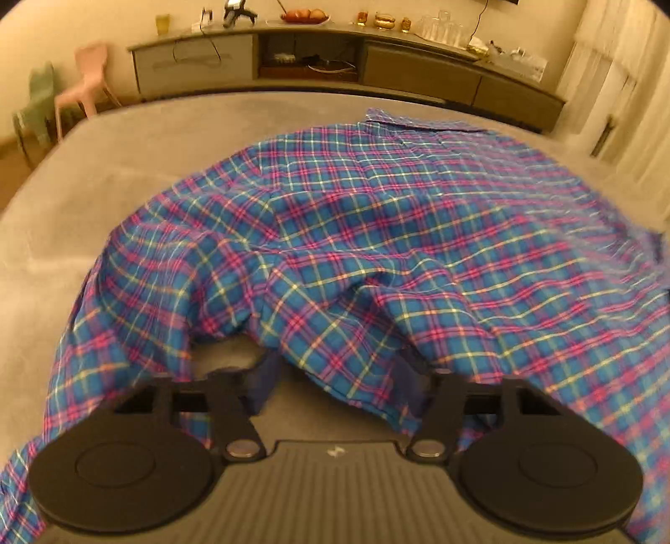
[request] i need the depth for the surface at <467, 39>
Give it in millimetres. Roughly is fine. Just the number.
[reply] 1223
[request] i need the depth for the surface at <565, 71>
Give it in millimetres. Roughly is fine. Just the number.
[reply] 1174
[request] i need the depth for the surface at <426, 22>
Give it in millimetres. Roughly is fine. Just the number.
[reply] 1187
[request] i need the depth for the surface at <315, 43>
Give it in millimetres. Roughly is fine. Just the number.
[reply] 1269
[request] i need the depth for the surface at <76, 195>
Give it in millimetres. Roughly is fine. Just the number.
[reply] 265
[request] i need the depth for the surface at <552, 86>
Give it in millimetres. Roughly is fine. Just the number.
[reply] 1348
